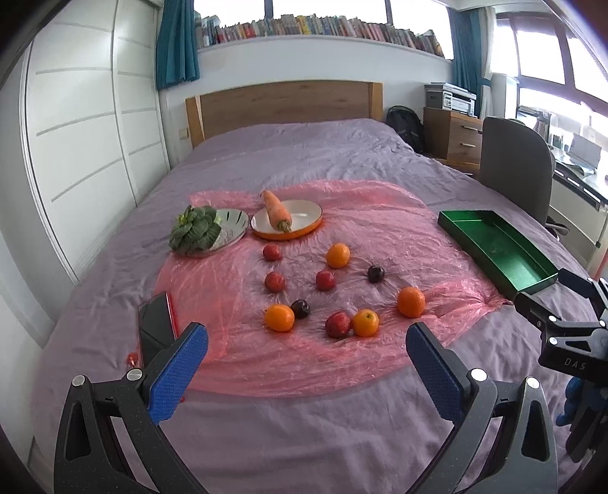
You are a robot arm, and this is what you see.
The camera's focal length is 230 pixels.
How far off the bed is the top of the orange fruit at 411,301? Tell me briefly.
The top of the orange fruit at 411,301 is 2.6 centimetres above the bed.

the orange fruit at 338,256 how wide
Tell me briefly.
A gripper closing on the orange fruit at 338,256 needs an opening of about 4.1 centimetres.

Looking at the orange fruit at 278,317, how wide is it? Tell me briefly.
The orange fruit at 278,317 has a width of 4.1 centimetres.

